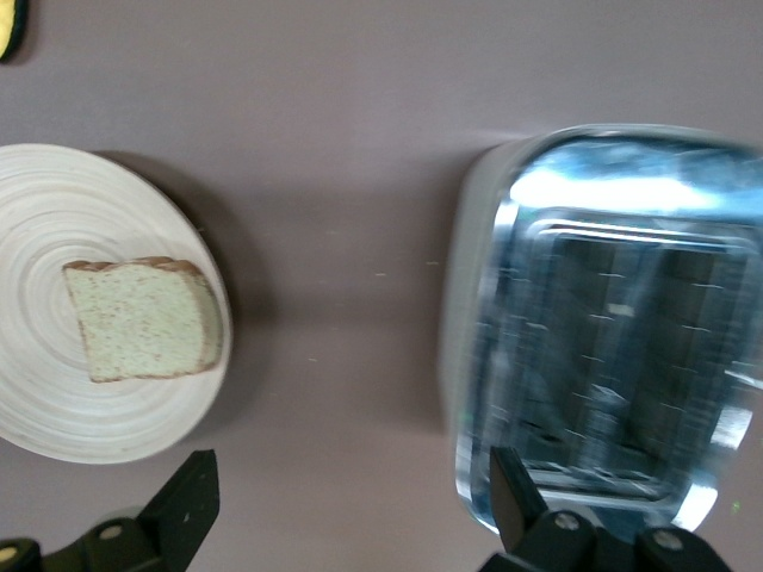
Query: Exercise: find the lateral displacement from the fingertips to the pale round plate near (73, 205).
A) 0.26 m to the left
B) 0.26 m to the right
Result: A
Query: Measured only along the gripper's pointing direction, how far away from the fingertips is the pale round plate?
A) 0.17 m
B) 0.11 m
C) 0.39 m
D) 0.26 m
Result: D
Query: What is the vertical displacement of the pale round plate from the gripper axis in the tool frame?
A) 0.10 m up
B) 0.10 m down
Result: A
